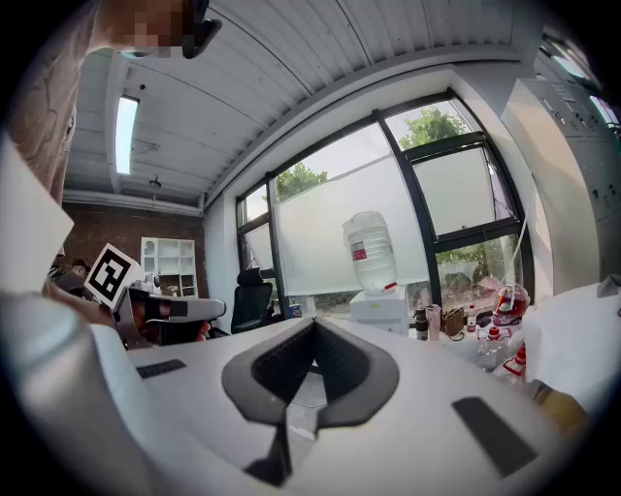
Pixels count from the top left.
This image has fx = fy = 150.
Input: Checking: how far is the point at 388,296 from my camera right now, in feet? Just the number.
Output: 2.3
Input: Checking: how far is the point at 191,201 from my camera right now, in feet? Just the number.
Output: 8.6
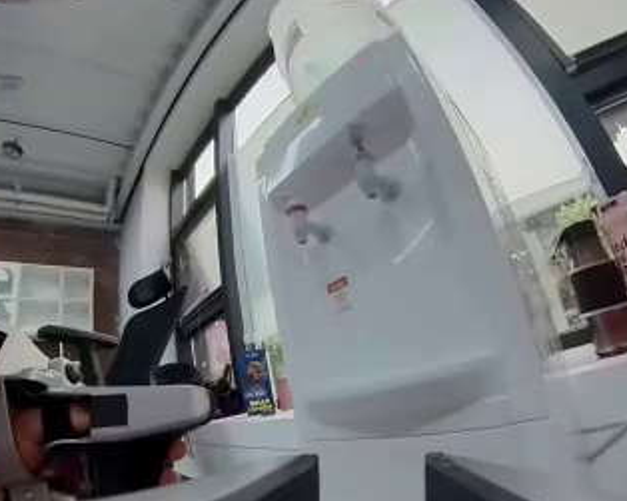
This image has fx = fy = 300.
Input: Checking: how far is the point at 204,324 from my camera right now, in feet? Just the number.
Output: 6.6
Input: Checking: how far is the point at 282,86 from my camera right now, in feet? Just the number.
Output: 5.8
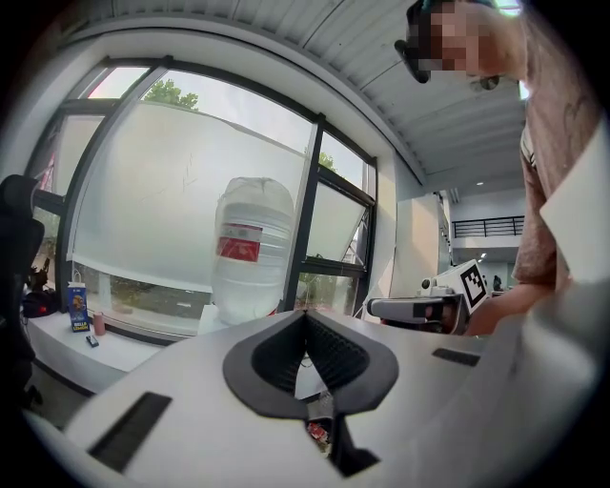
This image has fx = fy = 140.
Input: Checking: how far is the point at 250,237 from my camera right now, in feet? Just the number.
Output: 1.2
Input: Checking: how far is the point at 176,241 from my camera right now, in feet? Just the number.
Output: 2.3
